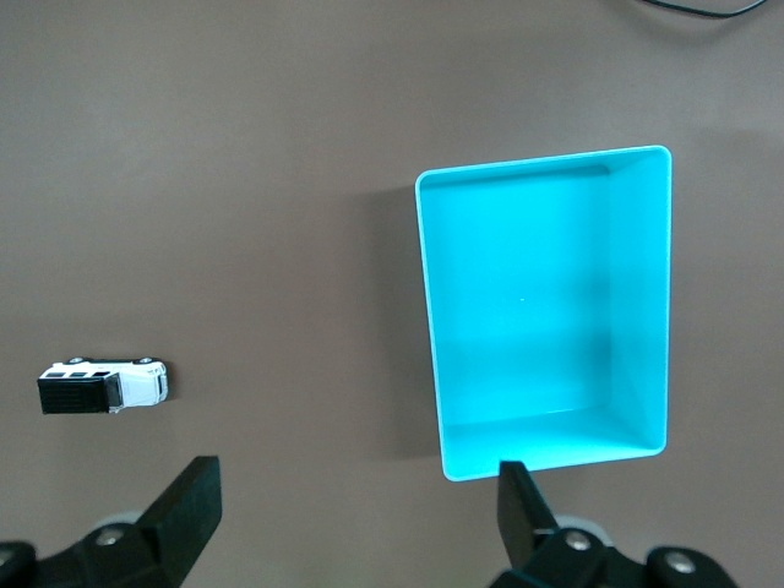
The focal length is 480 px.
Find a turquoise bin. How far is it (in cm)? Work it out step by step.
Location: (545, 251)
Edge pixels: (428, 325), (667, 302)
Size in the image = sqrt((667 - 428)^2 + (325 - 302)^2) = 240 px
Real size: about 25.5 cm
Distance from the camera = focal length * real size / size in the image = 480 * 25.5 / 240 = 51.0 cm
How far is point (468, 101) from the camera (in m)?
0.518
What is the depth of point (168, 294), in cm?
54.9
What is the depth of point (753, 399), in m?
0.609
